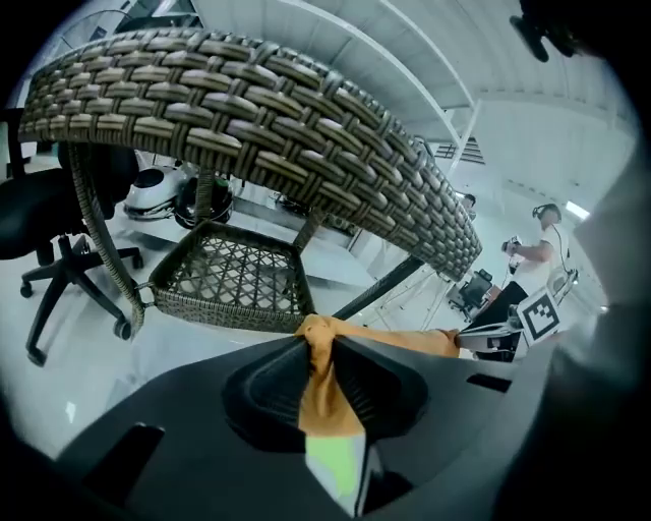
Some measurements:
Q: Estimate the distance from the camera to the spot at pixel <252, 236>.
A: Roughly 58.0 cm
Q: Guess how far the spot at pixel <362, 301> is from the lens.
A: Roughly 34.3 cm
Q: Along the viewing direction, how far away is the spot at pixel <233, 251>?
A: Roughly 48.3 cm
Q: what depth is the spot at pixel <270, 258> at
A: Roughly 54.1 cm
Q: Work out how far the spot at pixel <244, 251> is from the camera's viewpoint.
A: Roughly 51.1 cm
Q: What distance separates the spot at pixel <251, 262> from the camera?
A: Roughly 48.3 cm
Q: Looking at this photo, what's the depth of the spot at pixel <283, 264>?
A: Roughly 55.0 cm
